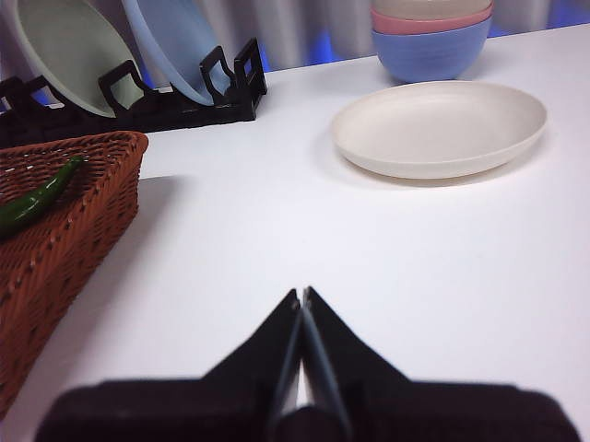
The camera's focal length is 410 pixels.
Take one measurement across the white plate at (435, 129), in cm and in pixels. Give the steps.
Real size: about 19.1 cm
Edges: (331, 129), (542, 129)
Size in pixels = 542 - 331 = 211 px
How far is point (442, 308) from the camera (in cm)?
24.8
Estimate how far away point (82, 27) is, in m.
0.613
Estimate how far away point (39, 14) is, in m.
0.539
